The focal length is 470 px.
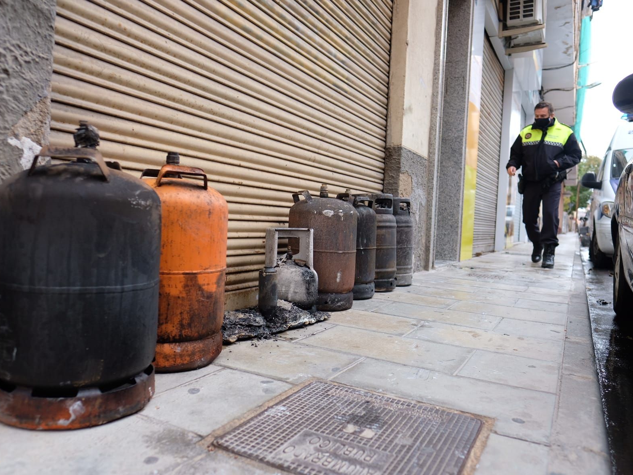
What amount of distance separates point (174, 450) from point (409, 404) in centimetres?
104

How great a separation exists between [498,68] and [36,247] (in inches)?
525

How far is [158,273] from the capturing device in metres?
2.11

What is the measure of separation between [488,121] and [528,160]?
14.3 ft

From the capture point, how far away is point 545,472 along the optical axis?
5.34 feet

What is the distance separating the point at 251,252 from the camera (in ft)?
13.3

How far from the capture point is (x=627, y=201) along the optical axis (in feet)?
10.2

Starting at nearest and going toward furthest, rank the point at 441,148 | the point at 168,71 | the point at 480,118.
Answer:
the point at 168,71
the point at 441,148
the point at 480,118

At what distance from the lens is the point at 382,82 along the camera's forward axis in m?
6.38

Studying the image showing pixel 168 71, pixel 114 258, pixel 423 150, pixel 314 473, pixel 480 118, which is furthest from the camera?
pixel 480 118

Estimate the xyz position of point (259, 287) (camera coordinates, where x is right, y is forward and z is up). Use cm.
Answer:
(-42, 351, -37)

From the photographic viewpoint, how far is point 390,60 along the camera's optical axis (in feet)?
21.5

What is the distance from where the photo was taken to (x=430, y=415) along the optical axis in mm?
2046

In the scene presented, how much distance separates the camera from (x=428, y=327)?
12.3 feet

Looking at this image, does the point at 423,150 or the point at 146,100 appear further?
the point at 423,150

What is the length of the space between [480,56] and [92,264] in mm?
9858

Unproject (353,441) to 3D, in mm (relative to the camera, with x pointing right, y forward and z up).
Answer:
(137, 1771, -762)

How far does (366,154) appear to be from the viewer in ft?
19.8

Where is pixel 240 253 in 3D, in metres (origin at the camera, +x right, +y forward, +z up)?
(-0.62, 3.90, -0.13)

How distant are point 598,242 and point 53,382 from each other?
890 cm

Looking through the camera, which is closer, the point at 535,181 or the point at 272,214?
the point at 272,214

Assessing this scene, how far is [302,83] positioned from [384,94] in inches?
85.7
